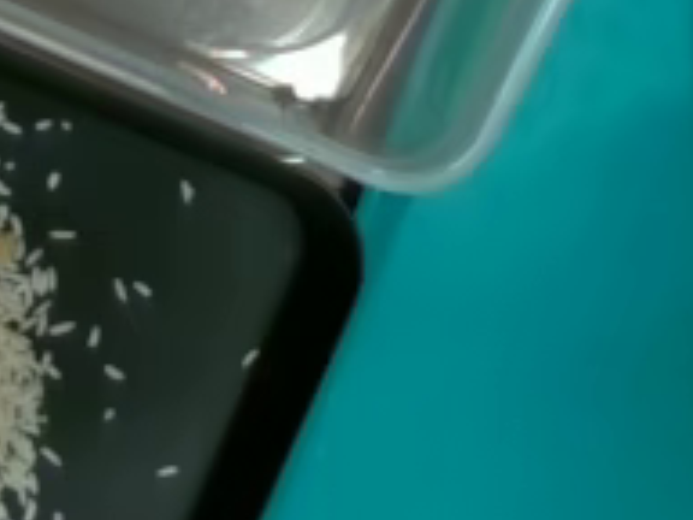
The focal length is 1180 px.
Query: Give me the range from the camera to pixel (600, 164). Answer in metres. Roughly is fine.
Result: 0.35
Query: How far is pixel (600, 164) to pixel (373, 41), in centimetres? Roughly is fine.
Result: 8
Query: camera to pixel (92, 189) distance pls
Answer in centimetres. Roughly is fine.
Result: 33
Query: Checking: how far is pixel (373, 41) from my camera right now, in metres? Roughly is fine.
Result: 0.33
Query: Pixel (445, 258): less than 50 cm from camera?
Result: yes
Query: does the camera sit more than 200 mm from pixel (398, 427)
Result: yes
